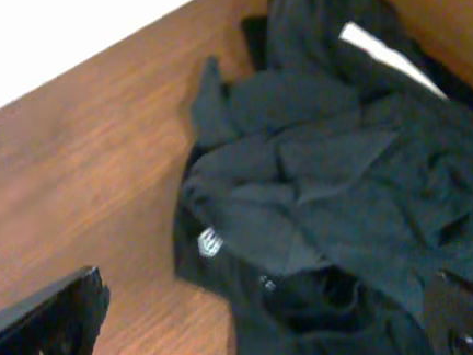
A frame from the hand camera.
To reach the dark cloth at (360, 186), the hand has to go right.
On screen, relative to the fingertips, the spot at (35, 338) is lower.
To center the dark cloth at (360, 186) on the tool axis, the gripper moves 6.0 centimeters right and 3.8 centimeters down.
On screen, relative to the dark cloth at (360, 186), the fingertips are lower.
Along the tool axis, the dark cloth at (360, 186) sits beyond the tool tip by 12.3 centimeters.
